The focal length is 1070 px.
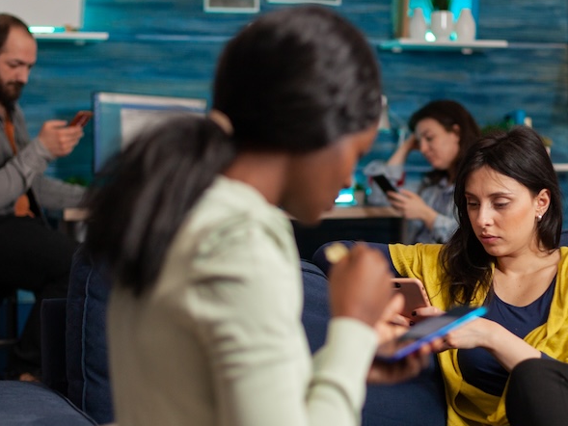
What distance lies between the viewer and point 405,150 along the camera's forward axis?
4.59 meters

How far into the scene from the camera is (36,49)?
13.6 ft

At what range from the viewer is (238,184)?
1.10m

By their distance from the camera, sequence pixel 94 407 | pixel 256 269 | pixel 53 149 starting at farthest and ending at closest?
pixel 53 149
pixel 94 407
pixel 256 269

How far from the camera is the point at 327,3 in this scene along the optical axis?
4857 millimetres

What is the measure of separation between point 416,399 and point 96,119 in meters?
2.32

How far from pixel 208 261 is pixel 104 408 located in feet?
3.60

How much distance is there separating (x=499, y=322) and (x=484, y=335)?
20 cm

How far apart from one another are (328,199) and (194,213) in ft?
0.57

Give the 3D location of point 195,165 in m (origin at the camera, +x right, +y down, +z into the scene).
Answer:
(-0.09, -0.05, 1.07)

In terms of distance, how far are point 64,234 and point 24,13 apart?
44.5 inches

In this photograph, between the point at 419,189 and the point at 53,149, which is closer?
the point at 53,149

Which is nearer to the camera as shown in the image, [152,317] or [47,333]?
[152,317]

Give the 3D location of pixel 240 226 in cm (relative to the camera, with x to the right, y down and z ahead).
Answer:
(-4, 1, 103)

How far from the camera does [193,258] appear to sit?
1.02 metres

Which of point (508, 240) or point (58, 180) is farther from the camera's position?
point (58, 180)

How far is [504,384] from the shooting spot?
220 cm

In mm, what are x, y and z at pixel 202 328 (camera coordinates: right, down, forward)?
(-76, 108, 1001)

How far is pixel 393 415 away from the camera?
7.28ft

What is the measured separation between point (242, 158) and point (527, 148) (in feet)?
4.42

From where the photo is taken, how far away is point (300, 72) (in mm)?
1078

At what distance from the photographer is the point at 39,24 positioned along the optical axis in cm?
442

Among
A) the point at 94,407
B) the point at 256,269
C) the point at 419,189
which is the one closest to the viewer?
the point at 256,269
